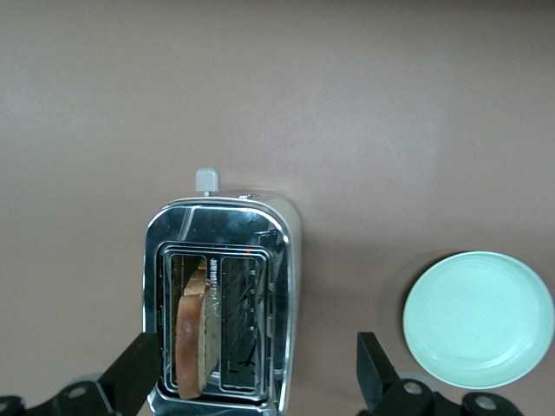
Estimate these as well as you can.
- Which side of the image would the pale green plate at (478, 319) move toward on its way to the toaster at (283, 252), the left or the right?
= left
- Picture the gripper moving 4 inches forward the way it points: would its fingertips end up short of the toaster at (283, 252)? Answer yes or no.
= yes
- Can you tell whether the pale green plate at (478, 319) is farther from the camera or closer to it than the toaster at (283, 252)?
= farther
